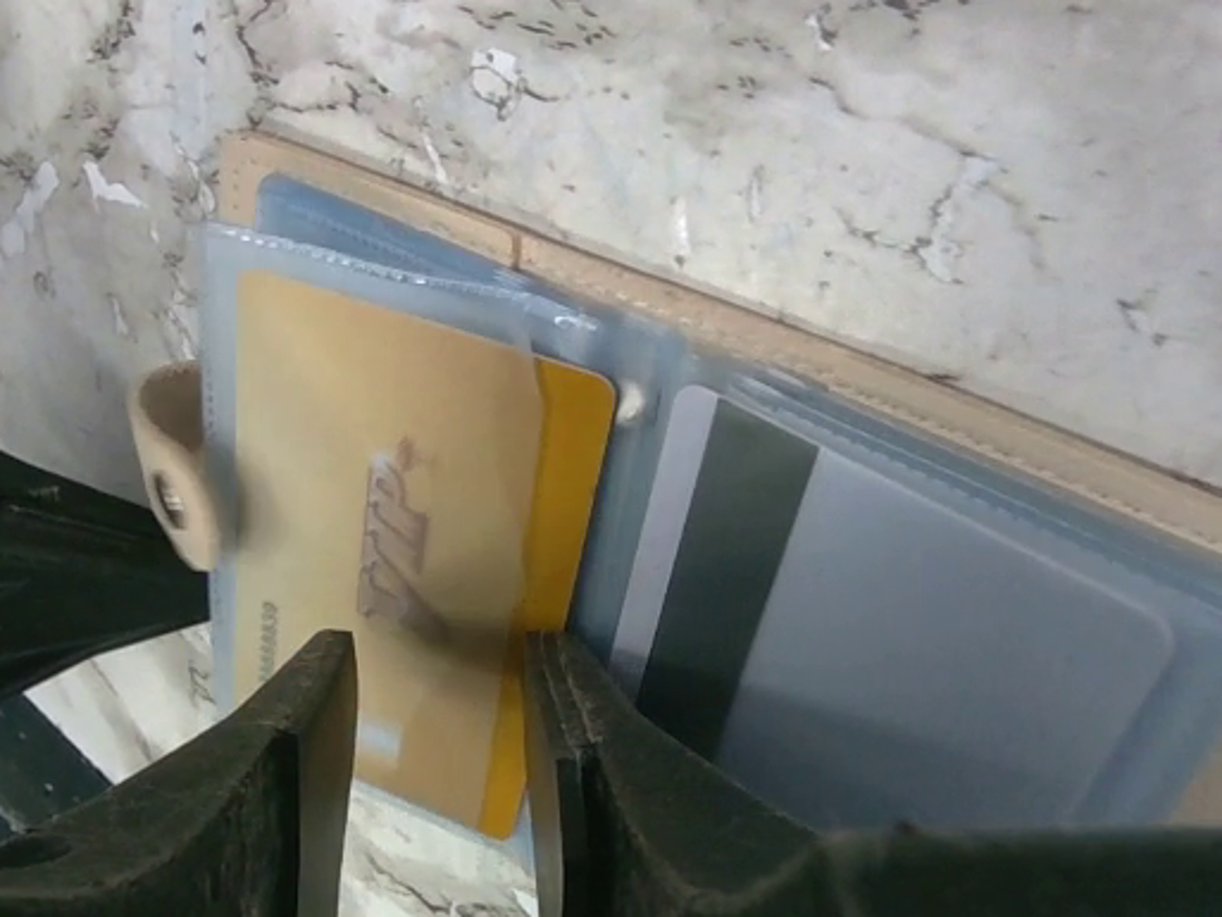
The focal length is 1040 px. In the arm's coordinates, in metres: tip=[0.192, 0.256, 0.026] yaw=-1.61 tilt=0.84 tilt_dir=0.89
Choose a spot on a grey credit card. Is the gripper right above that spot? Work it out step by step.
Grey credit card: at (901, 670)
Going straight down, the gripper lands at: (462, 640)
Error right in the image ≈ 0.059 m
Error up in the image ≈ 0.016 m, ignoring height (the point only appears below the landing spot because of the viewpoint)
Image right, in the arm's axes = (cos(yaw), sin(yaw)) = (cos(-1.61), sin(-1.61)) = (-0.039, -0.999)
Image up, in the arm's axes = (-sin(yaw), cos(yaw)) = (0.999, -0.039)
Move = error right × image right + error up × image up = 0.059 × (-0.039, -0.999) + 0.016 × (0.999, -0.039) = (0.014, -0.060) m
New position = tip + move = (0.192, 0.256) + (0.014, -0.060) = (0.206, 0.196) m
Distance to move = √(0.014² + (-0.060)²) = 0.062 m
Lined up (within 0.02 m)? 0.062 ≥ 0.02, so no
